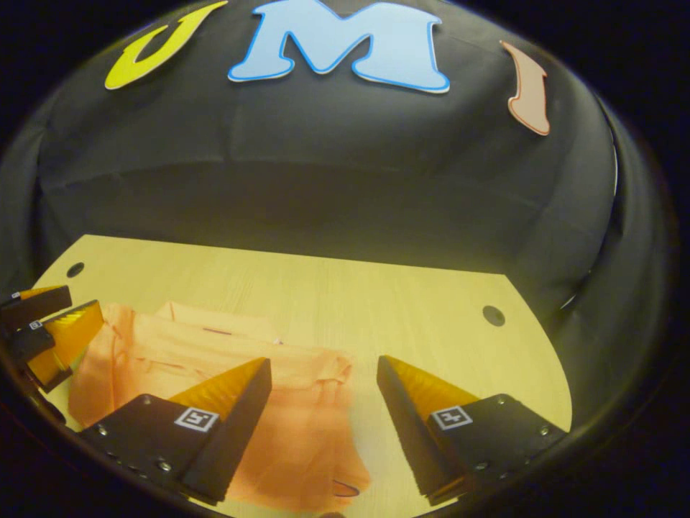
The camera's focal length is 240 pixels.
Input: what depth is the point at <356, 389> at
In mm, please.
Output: ~210 millimeters
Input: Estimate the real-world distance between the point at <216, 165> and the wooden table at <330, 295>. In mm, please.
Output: ~299 millimeters
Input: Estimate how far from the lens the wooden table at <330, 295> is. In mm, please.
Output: ~326 millimeters
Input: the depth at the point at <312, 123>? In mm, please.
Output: ~284 millimeters
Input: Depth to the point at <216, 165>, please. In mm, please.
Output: ~302 millimeters
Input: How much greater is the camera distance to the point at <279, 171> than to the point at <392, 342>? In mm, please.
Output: ~51 millimeters
